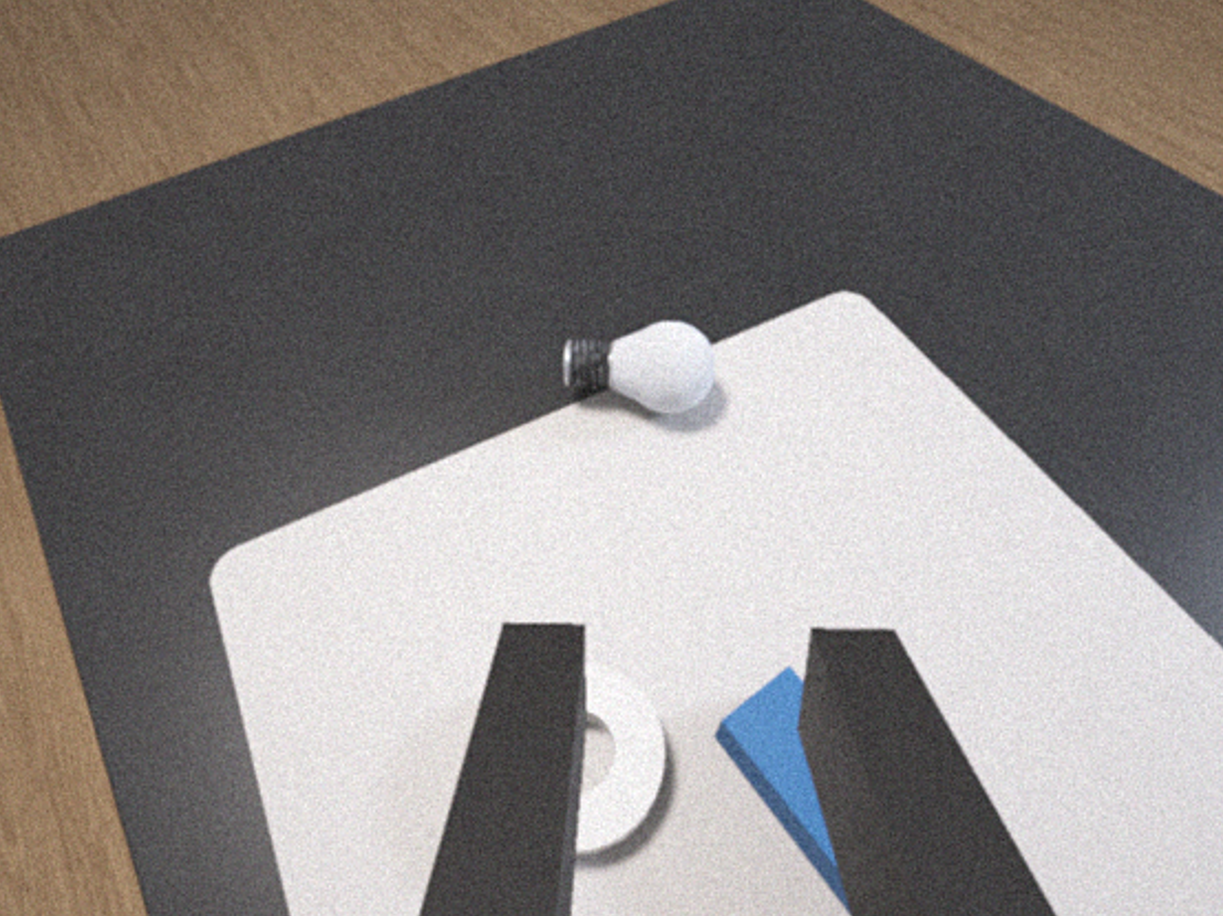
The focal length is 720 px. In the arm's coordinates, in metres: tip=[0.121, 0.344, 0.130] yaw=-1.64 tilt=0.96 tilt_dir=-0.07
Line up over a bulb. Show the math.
Bulb: at (647, 367)
Where the gripper would land, going straight down: (652, 818)
Offset right in the picture ≈ -0.002 m
Offset up in the picture ≈ 0.204 m
Picture right, in the arm's axes = (cos(yaw), sin(yaw)) = (cos(-1.64), sin(-1.64)) = (-0.069, -0.998)
Picture up, in the arm's axes = (-sin(yaw), cos(yaw)) = (0.998, -0.069)
Move = offset right · picture right + offset up · picture up = -0.002 · (-0.069, -0.998) + 0.204 · (0.998, -0.069) = (0.204, -0.012) m
New position = tip + move = (0.121, 0.344) + (0.204, -0.012) = (0.325, 0.332) m
Distance to move = √(0.204² + (-0.012)²) = 0.204 m
Already lined up (within 0.02 m)? 0.204 ≥ 0.02, so no
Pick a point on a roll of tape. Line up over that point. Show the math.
Roll of tape: at (632, 762)
Where the gripper would land, going straight down: (652, 818)
Offset right in the picture ≈ -0.008 m
Offset up in the picture ≈ 0.017 m
Picture right, in the arm's axes = (cos(yaw), sin(yaw)) = (cos(-1.64), sin(-1.64)) = (-0.069, -0.998)
Picture up, in the arm's axes = (-sin(yaw), cos(yaw)) = (0.998, -0.069)
Move = offset right · picture right + offset up · picture up = -0.008 · (-0.069, -0.998) + 0.017 · (0.998, -0.069) = (0.018, 0.007) m
New position = tip + move = (0.121, 0.344) + (0.018, 0.007) = (0.139, 0.351) m
Distance to move = √(0.018² + 0.007²) = 0.019 m
Already lined up (within 0.02 m)? 0.019 < 0.02, so yes
